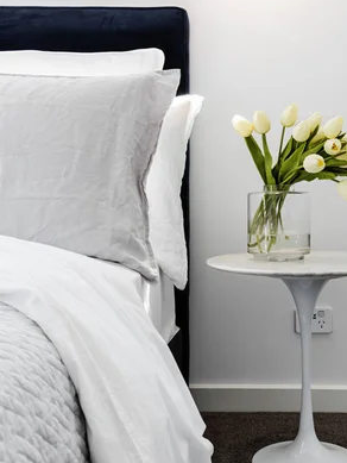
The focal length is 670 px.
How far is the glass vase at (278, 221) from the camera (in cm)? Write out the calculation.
Edges: (278, 190), (278, 261)
Actual span ~ 17.9 cm
Span in pixels = 261 - 190 = 71 px
Distance = focal length * actual span / span in pixels = 670 * 17.9 / 71 = 168.9 cm
